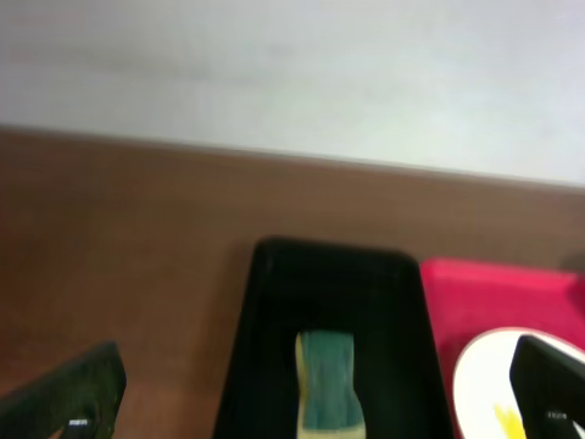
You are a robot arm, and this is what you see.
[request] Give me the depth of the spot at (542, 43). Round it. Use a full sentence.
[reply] The camera sees the spot at (542, 43) at a depth of 54cm.
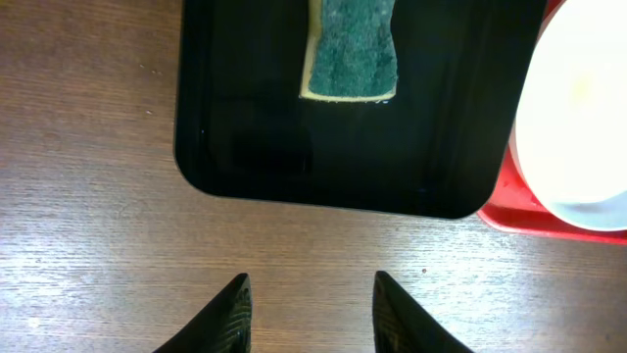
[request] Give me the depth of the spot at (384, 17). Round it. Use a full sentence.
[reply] The camera sees the spot at (384, 17) at a depth of 17cm.
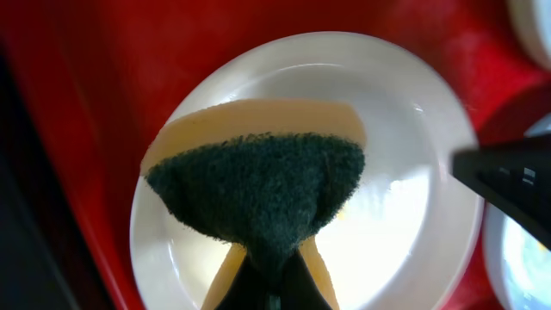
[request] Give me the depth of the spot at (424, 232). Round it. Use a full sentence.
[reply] The camera sees the spot at (424, 232) at a depth of 18cm.
